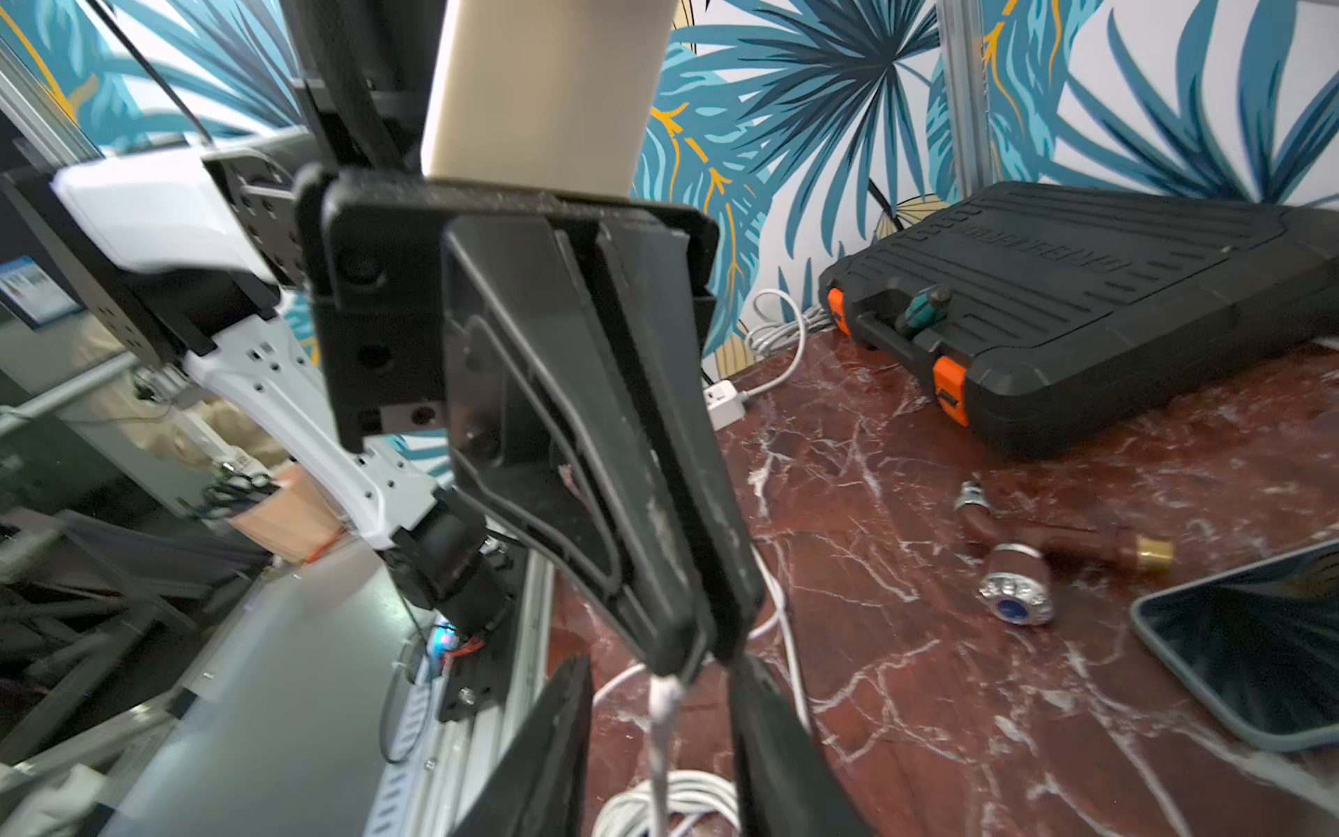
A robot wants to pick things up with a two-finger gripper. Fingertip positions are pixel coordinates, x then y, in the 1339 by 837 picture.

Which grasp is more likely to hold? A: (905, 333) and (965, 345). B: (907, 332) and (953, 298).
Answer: B

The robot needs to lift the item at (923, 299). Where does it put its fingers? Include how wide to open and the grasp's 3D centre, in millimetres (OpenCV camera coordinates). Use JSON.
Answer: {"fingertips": [[901, 315], [968, 316]], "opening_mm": 59, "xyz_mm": [257, -84, 438]}

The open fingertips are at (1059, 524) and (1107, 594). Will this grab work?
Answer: Yes

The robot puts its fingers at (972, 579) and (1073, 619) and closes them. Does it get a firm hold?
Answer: Yes

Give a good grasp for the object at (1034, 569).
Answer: [[963, 555], [1068, 588]]

